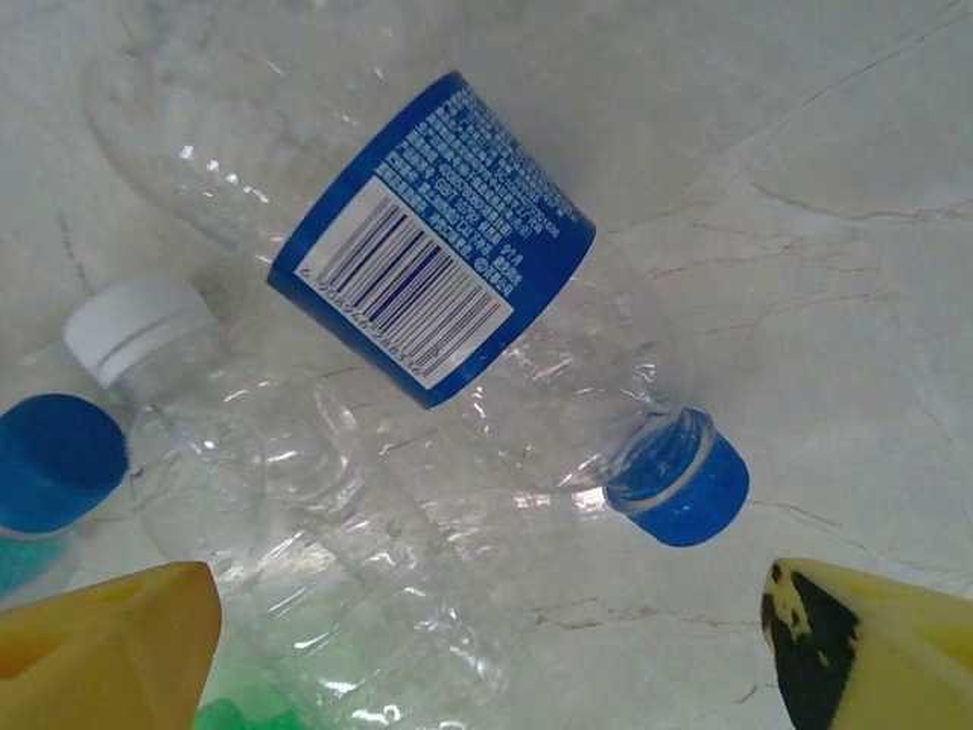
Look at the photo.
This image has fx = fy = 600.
finger-to-glossy blue printed label gap = 6 centimeters
finger-to-bottle at (350, 114) gap = 12 centimeters
